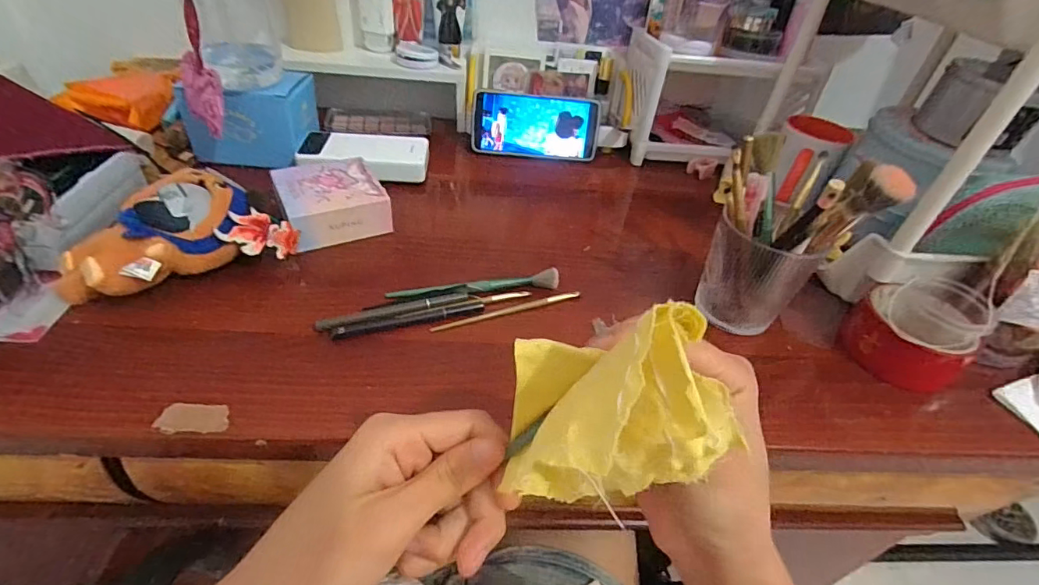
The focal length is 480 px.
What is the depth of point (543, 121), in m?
0.641
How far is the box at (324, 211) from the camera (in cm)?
49.0
